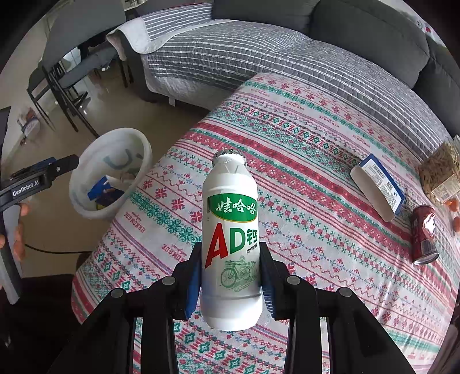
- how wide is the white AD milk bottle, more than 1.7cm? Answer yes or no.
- yes
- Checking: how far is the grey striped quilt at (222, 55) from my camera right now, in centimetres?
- 36.8cm
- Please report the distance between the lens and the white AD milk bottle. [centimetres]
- 8.8cm
